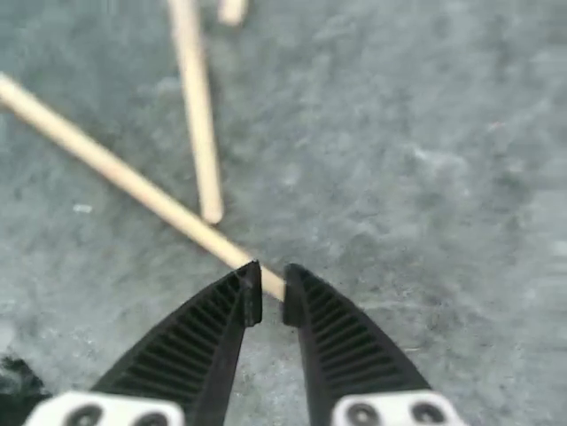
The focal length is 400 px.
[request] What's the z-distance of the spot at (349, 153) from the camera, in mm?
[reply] 129
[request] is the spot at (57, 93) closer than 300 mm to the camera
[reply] yep
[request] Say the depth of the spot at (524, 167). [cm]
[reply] 12.9
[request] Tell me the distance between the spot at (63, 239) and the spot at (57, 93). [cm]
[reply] 5.2
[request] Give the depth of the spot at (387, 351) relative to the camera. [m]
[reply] 0.095
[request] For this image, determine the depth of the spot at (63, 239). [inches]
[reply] 5.9
